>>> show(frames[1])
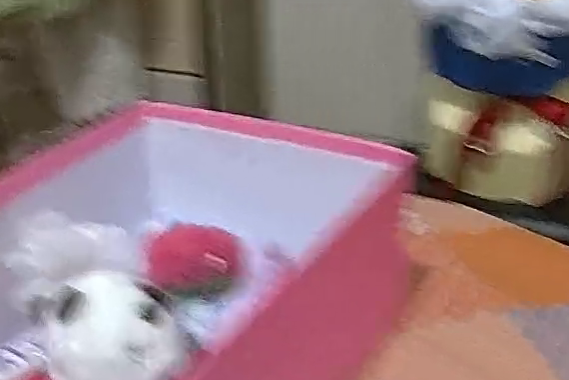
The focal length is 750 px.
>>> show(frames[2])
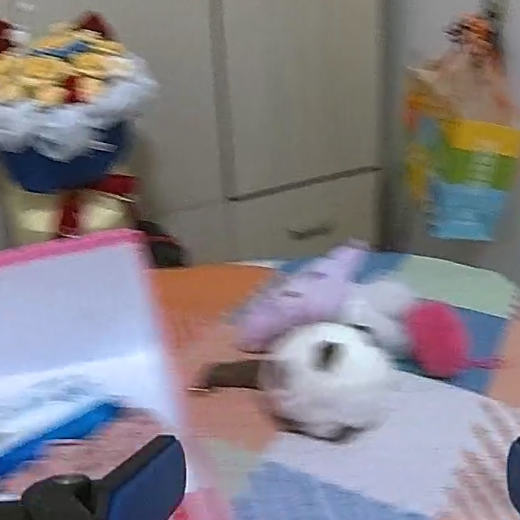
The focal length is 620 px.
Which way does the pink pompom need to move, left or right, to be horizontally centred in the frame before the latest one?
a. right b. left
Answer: a
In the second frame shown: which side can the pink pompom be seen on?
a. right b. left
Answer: a
